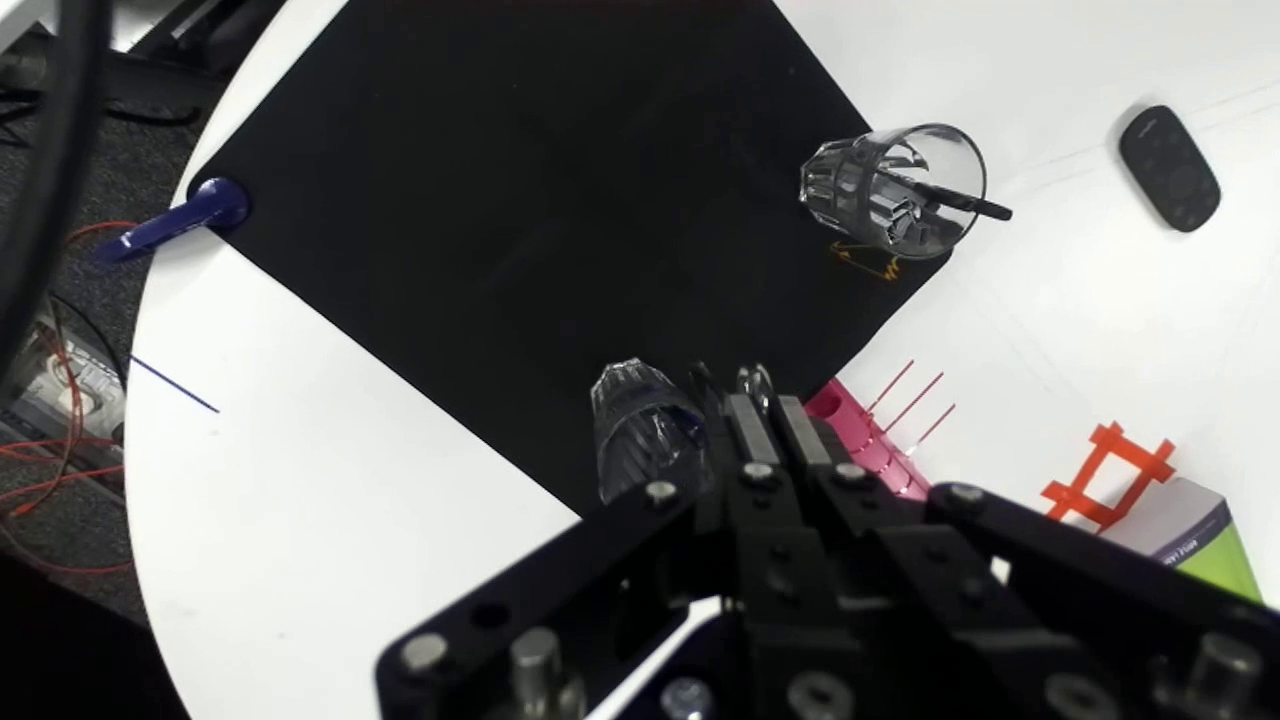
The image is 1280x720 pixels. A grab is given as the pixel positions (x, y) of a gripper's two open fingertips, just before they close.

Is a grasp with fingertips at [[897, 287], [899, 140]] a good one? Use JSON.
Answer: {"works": false, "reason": "finger_hits_object"}

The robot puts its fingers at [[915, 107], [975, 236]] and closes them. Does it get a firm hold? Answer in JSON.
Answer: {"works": true}

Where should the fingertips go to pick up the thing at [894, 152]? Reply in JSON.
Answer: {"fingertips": [[893, 264], [934, 113]]}

